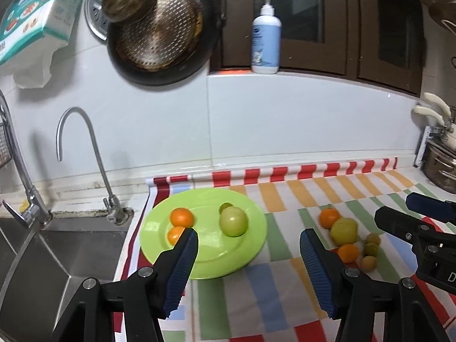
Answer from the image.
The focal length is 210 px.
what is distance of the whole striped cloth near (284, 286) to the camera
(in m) 0.252 m.
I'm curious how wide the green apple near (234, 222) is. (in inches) 1.8 in.
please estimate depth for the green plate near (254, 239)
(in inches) 12.4 in.
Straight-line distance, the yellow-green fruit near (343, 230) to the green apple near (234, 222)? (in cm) 17.6 cm.
